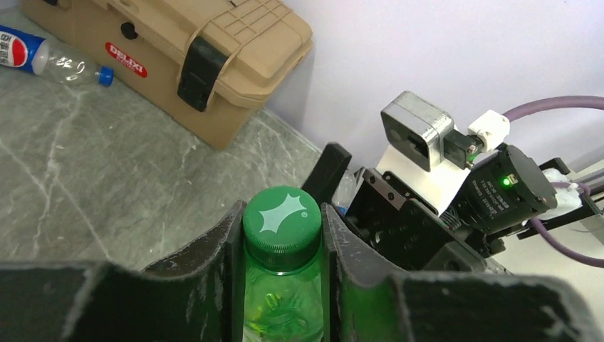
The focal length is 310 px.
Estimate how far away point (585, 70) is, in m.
0.49
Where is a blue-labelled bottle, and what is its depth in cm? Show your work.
Pixel: (45, 57)
Edges: (48, 79), (59, 42)
Size in pixels = sqrt((59 - 48)^2 + (79 - 42)^2) = 39 px
Physical size: about 6.0 cm
Distance = focal length * physical size / size in pixels = 310 * 6.0 / 39 = 47.7 cm
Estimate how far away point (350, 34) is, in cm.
58.0
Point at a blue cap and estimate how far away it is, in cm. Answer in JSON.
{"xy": [105, 74], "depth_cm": 50.8}
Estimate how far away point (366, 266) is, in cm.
7.5
